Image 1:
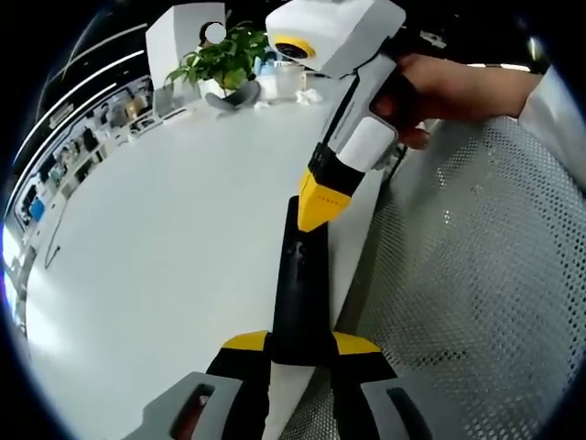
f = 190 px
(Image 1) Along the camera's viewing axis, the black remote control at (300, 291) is 5.0 in out.
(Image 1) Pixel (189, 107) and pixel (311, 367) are 42.5 in apart.
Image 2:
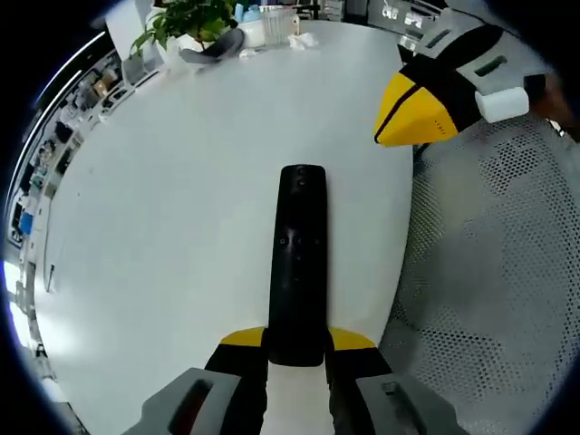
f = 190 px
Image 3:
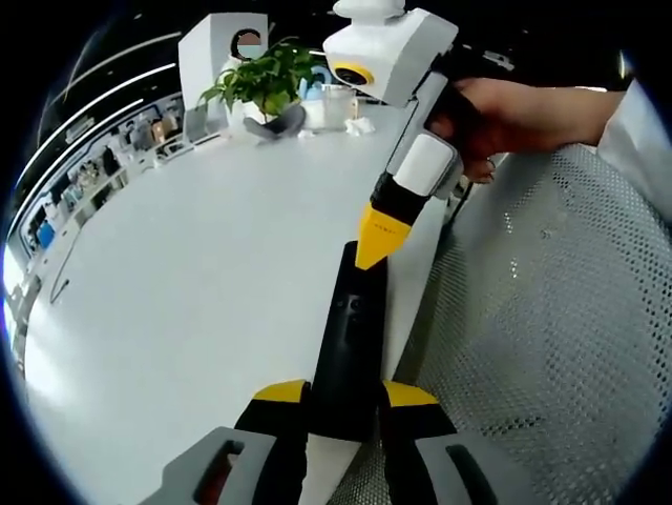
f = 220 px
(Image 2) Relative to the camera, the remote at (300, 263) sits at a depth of 4.5 in.
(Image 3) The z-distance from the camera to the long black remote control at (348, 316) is 5.5 in.
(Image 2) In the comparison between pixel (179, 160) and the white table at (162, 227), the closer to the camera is the white table at (162, 227).
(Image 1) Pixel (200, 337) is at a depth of 4.7 in.
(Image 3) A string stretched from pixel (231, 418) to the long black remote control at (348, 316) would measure 4.1 in.
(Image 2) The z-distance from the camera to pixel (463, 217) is 4.5 in.
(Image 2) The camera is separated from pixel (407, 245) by 5.9 in.
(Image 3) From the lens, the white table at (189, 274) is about 7.3 in away.
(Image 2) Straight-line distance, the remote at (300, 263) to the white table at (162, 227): 5.6 in.
